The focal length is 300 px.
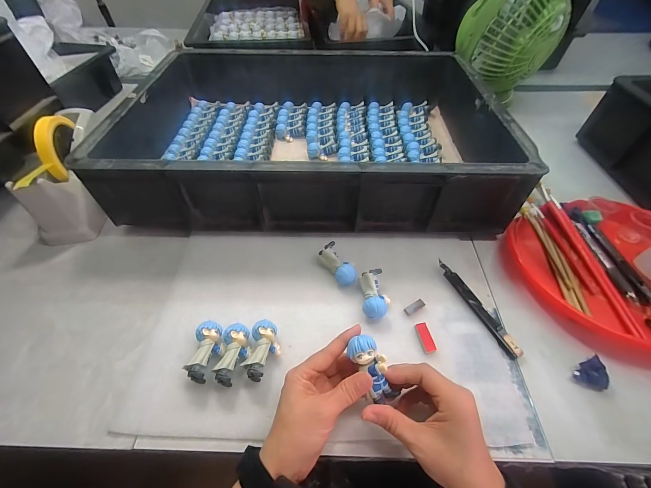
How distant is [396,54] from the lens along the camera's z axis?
59.5 centimetres

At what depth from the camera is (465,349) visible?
339mm

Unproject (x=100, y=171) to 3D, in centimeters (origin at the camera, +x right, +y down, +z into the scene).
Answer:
(-27.3, -8.8, 35.8)

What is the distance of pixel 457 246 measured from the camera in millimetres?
437

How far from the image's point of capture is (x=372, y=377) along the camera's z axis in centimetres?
26.8

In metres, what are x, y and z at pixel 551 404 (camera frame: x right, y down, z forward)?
(0.234, 0.166, 0.306)

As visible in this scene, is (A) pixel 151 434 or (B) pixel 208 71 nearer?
(A) pixel 151 434

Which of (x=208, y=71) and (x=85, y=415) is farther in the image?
(x=208, y=71)

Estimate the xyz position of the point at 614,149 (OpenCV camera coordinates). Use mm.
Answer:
(516, -169, 528)

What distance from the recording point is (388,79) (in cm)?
62.4

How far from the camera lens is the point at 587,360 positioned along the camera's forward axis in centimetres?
32.6

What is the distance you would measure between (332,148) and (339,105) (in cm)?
16.7

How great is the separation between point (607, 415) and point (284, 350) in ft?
1.119

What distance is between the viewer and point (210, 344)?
1.049 feet

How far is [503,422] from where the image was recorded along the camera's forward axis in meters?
0.295

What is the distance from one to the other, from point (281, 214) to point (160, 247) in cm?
18.4

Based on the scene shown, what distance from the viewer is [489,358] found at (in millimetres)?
334

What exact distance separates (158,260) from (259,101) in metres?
0.425

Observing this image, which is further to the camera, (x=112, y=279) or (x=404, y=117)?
(x=404, y=117)

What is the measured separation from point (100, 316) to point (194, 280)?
11.3 centimetres

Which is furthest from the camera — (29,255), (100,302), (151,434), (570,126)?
(570,126)

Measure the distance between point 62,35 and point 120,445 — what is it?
104.0 centimetres

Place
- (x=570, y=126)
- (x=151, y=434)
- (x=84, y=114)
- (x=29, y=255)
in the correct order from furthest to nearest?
(x=570, y=126), (x=84, y=114), (x=29, y=255), (x=151, y=434)
